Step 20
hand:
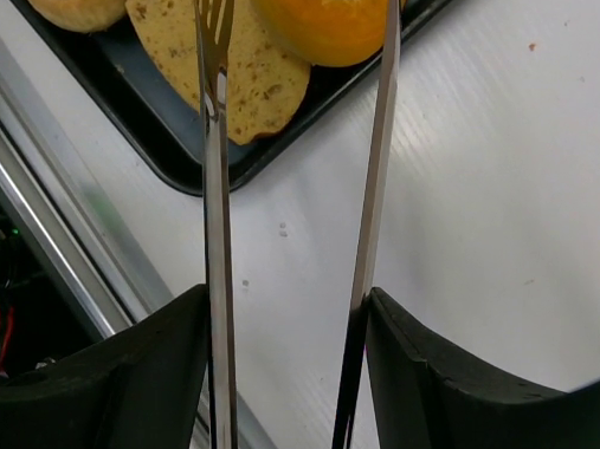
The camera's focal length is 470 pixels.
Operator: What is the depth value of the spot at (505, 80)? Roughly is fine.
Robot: 10 inches
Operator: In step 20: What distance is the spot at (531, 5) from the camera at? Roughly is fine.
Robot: 9 inches
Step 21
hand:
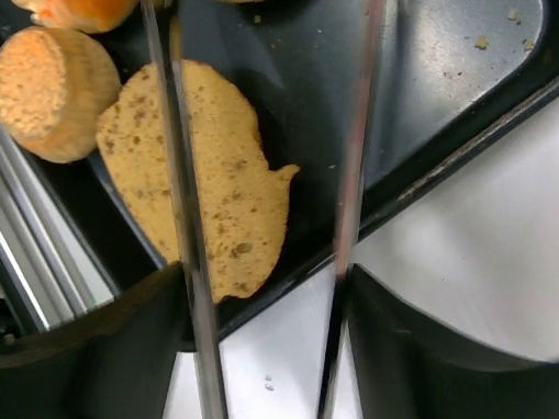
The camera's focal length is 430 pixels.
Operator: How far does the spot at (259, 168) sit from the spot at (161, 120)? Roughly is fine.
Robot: 2 inches
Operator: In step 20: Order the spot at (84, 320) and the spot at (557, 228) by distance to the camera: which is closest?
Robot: the spot at (557, 228)
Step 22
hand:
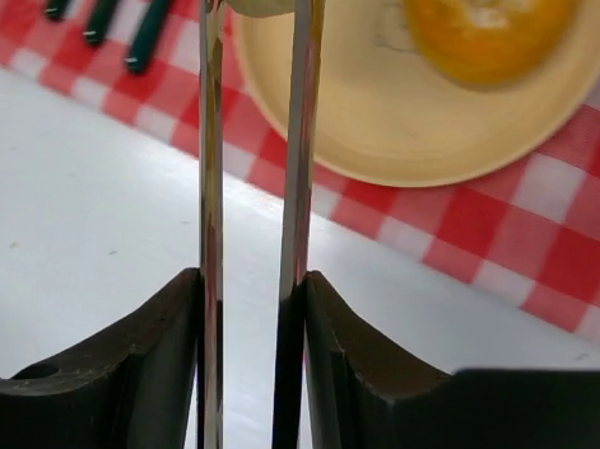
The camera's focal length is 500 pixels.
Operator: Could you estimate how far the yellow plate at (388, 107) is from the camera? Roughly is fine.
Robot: 11 inches
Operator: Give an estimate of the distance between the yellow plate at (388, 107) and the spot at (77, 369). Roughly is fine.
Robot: 10 inches
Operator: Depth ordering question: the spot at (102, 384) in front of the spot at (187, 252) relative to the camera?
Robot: yes
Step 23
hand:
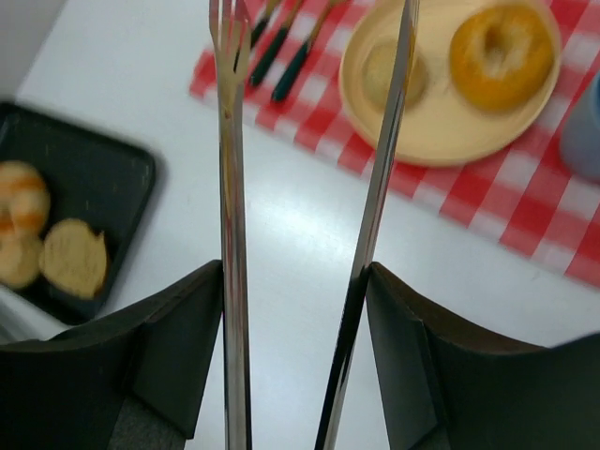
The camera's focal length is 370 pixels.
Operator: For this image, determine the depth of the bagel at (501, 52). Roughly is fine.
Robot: 13 inches
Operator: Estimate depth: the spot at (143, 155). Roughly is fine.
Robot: 18 inches
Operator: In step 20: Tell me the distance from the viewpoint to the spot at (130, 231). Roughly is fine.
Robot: 11 inches
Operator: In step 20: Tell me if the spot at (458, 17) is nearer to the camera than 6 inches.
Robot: no
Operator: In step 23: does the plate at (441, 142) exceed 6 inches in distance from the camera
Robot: yes
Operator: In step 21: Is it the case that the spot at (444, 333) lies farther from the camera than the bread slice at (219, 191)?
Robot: no
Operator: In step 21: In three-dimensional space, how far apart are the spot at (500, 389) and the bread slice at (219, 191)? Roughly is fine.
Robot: 6 inches
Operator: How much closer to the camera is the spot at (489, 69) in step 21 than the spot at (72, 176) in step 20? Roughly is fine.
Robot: 5 inches
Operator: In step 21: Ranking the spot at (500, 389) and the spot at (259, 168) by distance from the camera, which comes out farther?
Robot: the spot at (259, 168)
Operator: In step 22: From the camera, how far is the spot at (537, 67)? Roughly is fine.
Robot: 11 inches
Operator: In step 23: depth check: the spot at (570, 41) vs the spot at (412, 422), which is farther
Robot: the spot at (570, 41)
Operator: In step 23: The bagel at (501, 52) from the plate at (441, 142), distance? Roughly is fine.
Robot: 4 inches
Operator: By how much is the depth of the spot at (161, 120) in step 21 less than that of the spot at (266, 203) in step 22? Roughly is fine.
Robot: 5 inches
